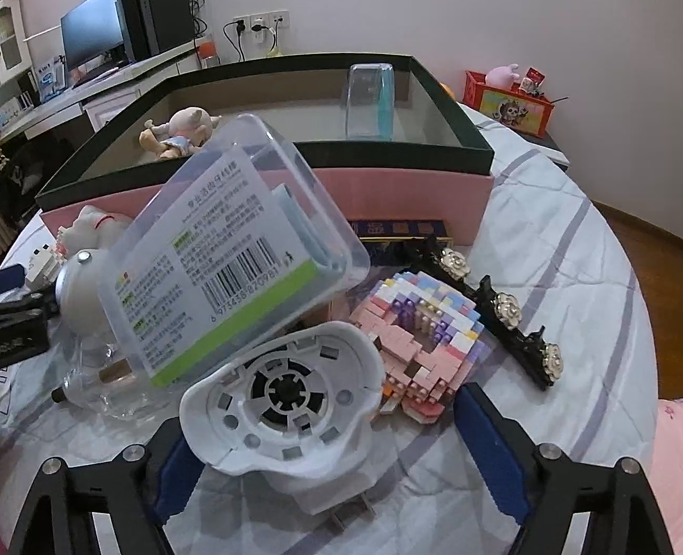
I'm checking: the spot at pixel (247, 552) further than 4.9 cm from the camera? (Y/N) Y
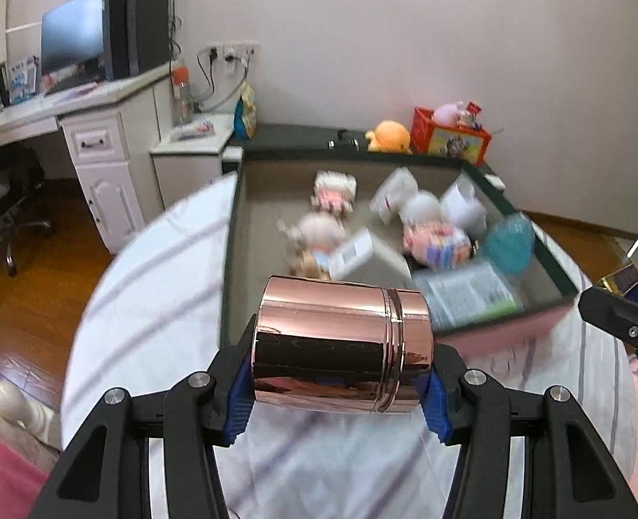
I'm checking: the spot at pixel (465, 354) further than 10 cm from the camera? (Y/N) Y
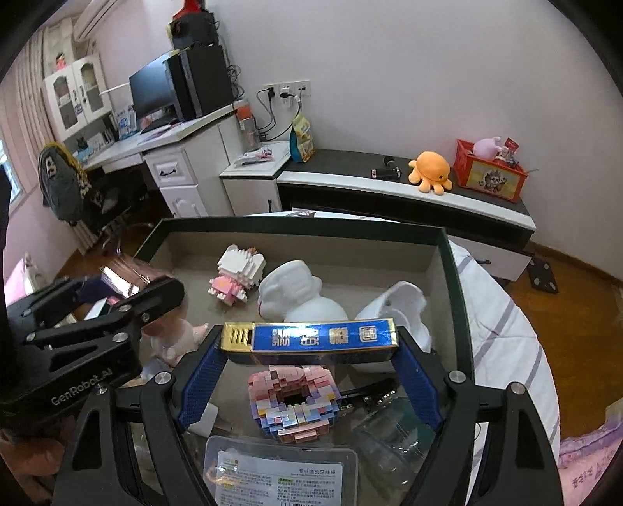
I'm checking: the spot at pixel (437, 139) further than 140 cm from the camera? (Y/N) N
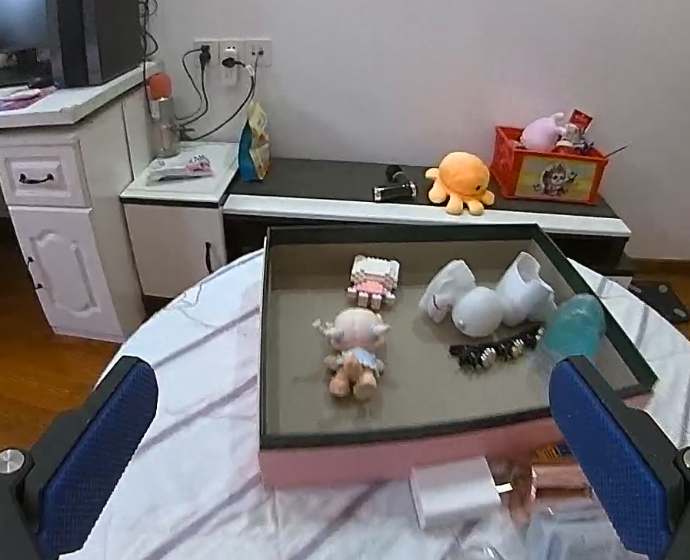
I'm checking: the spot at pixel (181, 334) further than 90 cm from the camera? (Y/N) N
